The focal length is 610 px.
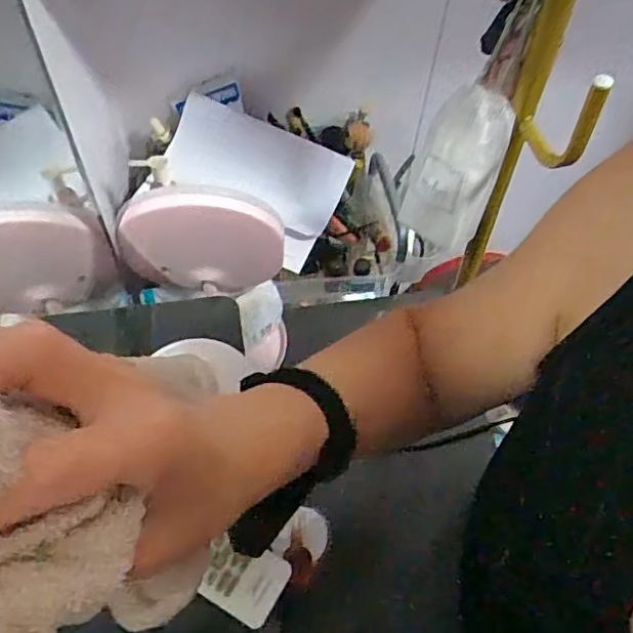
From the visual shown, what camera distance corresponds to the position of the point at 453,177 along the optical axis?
1.722 feet

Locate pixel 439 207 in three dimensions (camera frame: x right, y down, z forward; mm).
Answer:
(113, -100, 556)

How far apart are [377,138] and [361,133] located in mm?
28

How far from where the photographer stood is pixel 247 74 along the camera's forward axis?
0.67 m

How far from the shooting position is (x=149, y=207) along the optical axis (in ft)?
1.67

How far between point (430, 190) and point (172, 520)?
1.333 feet

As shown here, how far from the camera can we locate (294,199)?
700 millimetres

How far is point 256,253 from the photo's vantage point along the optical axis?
1.928 ft

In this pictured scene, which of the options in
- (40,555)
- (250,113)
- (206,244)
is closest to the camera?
(40,555)

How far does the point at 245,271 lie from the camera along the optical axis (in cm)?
61.8

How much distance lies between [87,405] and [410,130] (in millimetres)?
658

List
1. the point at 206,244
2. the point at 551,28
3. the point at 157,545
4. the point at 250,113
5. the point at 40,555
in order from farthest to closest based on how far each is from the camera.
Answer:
the point at 250,113
the point at 206,244
the point at 551,28
the point at 157,545
the point at 40,555

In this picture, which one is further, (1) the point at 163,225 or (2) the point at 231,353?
(2) the point at 231,353

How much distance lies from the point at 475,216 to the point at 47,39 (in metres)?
0.43

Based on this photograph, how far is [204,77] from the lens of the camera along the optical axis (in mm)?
681

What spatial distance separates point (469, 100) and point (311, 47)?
20.9cm

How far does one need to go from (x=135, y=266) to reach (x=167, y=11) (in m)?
0.24

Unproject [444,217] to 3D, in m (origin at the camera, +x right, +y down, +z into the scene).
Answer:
(0.119, -0.092, 0.563)

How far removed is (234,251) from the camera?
581 mm

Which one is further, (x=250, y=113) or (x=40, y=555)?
(x=250, y=113)

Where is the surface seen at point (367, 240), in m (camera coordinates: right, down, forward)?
(0.066, -0.100, 0.792)

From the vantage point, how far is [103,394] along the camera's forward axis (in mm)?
210

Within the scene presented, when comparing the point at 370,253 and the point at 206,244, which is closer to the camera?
the point at 206,244
